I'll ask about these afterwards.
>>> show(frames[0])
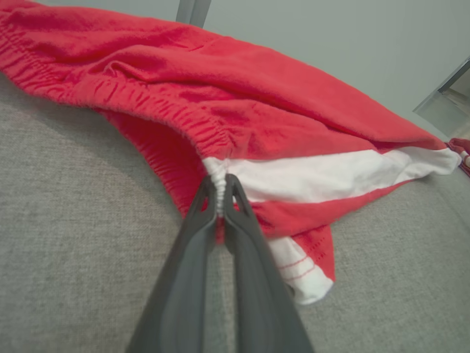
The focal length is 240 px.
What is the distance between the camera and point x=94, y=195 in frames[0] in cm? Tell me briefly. Maybe 10 centimeters.
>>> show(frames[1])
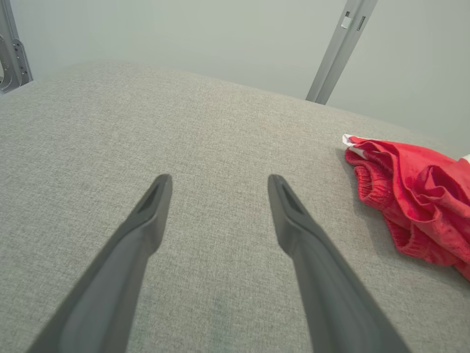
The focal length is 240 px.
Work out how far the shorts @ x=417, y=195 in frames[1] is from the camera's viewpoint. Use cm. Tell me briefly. Depth: 20 centimeters.
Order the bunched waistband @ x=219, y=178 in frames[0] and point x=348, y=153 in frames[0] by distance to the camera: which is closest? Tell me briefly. the bunched waistband @ x=219, y=178 in frames[0]
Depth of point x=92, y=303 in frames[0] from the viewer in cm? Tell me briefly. Around 8 centimeters.
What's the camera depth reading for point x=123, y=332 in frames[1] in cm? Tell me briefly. About 6 centimeters.
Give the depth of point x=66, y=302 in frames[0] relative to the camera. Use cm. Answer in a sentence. I'd say 8 centimeters.
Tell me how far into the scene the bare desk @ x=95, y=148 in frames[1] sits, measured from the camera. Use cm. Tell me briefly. 22 centimeters from the camera.
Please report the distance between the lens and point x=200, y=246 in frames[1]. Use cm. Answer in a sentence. The camera is 18 centimeters from point x=200, y=246 in frames[1].
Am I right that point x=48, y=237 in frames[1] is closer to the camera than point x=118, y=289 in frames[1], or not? No
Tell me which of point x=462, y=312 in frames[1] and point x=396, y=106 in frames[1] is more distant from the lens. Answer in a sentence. That's point x=396, y=106 in frames[1].
